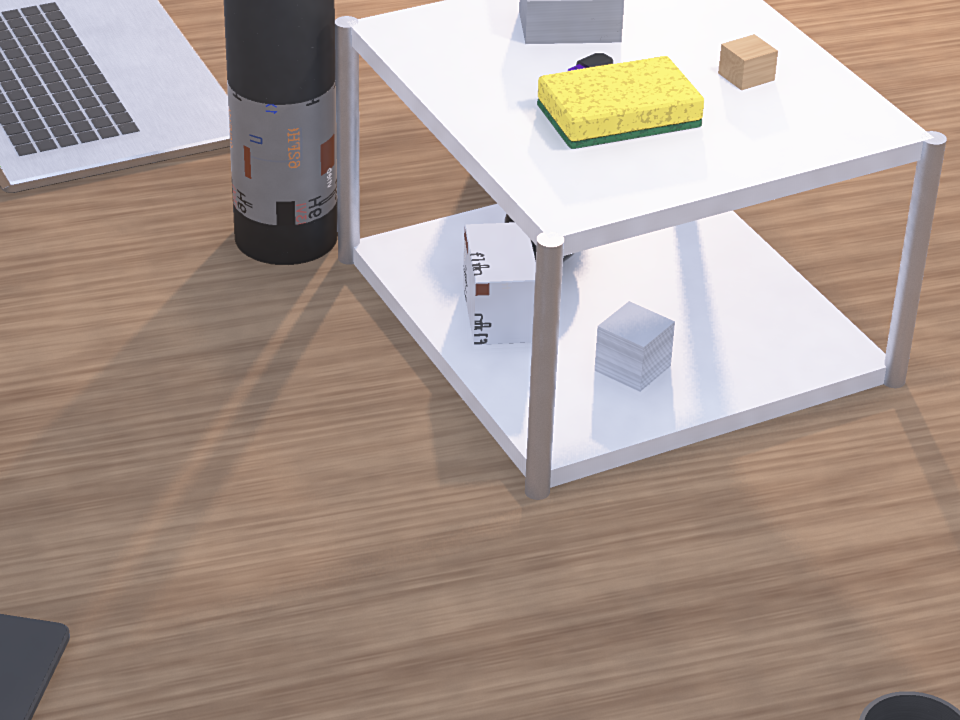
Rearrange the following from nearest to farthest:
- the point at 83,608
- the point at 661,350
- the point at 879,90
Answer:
the point at 83,608
the point at 661,350
the point at 879,90

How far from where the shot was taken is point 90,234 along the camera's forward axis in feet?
6.44

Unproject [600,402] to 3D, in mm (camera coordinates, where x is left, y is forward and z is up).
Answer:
(-92, 1765, -33)

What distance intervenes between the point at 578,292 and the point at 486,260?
10.8 centimetres

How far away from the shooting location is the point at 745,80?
1735 mm

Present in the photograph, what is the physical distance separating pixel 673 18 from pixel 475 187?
0.29m

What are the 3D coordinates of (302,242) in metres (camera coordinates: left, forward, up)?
(0.148, 1.922, 0.098)

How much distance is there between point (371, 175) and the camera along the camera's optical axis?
204.8 cm

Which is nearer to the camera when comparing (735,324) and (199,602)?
(199,602)

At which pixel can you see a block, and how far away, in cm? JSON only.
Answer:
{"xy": [748, 62], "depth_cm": 172.6}

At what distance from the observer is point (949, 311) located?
190.3 cm

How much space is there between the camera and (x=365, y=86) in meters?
2.17

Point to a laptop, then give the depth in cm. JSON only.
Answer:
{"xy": [99, 91], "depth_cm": 212.8}

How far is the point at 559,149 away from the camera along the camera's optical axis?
166.4cm

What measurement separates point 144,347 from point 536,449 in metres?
0.36

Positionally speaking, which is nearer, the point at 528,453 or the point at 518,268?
the point at 528,453

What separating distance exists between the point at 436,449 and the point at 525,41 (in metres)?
0.33

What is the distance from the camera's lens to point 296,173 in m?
1.88

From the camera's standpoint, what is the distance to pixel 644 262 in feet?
6.30
